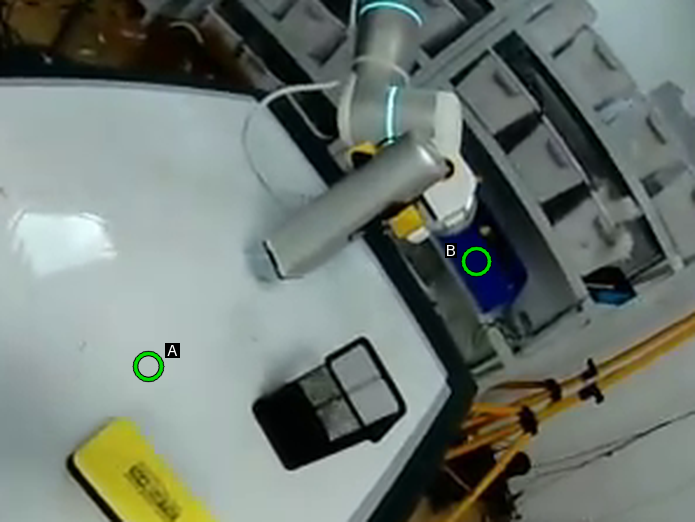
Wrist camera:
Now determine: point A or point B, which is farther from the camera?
point B
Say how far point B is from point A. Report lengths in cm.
roughly 171.4 cm
